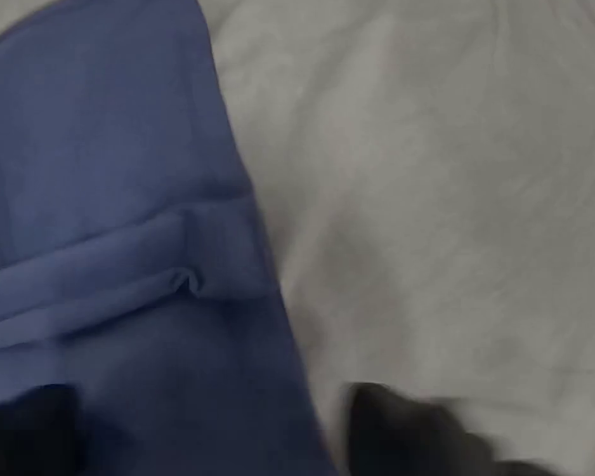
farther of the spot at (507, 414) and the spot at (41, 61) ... the spot at (41, 61)
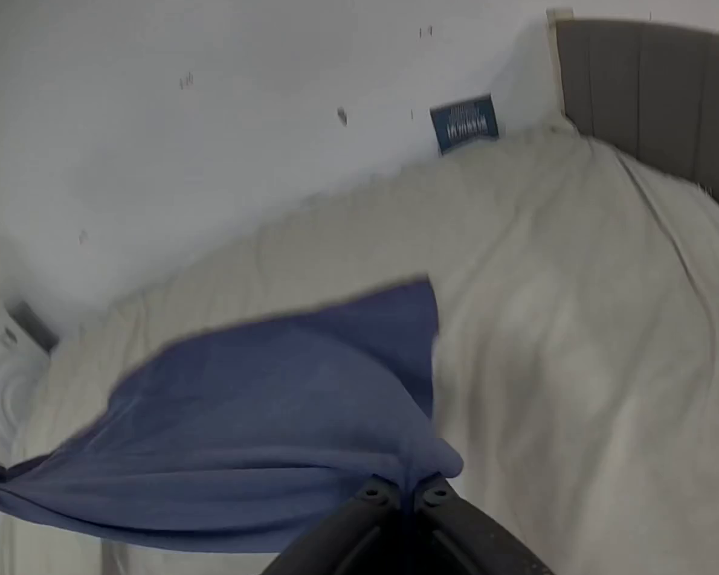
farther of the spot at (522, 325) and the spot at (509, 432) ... the spot at (522, 325)
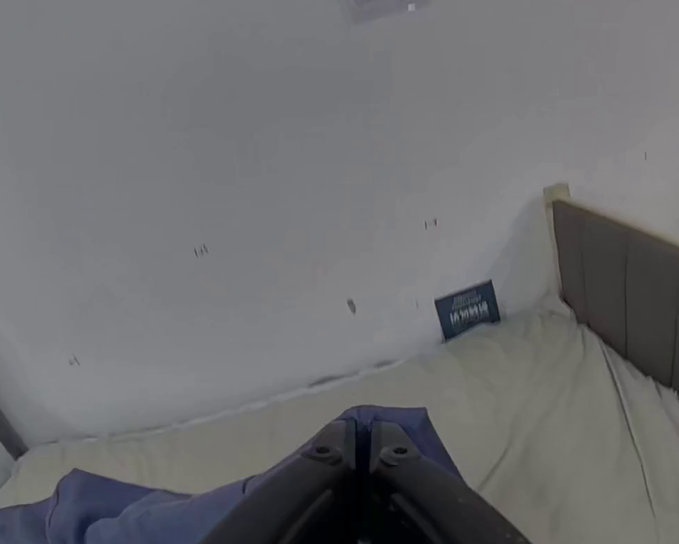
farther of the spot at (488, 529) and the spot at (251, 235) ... the spot at (251, 235)
